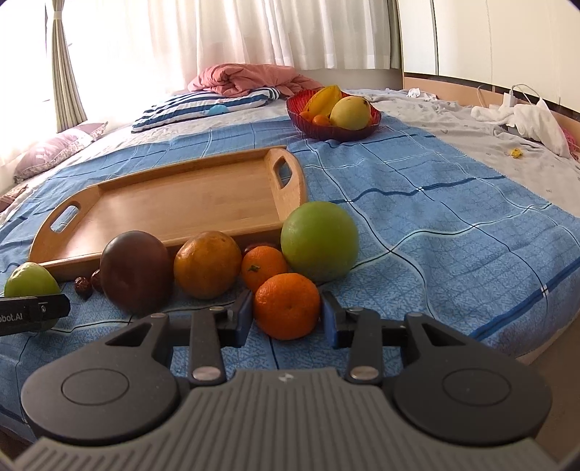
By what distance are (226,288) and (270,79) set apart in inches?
50.53

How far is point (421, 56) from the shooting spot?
3.880 feet

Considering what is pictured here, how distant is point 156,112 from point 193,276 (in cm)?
125.6

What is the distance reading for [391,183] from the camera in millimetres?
335

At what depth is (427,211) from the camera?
0.264 metres

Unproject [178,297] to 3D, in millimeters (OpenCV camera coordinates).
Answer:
(-84, 52, 194)

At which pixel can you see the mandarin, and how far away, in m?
[286, 304], 0.124 m

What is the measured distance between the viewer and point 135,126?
109.5cm

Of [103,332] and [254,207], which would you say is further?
[254,207]

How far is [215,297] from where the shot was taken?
0.188m

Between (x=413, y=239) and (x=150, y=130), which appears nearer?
(x=413, y=239)

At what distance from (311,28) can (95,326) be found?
188.3 centimetres

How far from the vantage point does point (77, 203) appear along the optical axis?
1.121 ft

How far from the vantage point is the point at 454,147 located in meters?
0.450

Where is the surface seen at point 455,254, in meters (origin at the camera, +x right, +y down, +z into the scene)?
(0.143, 0.020, 0.198)

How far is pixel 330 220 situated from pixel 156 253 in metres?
0.129

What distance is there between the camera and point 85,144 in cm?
120.9

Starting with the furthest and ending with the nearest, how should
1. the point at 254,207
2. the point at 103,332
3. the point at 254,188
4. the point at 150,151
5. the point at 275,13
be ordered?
the point at 275,13 > the point at 150,151 > the point at 254,188 > the point at 254,207 > the point at 103,332
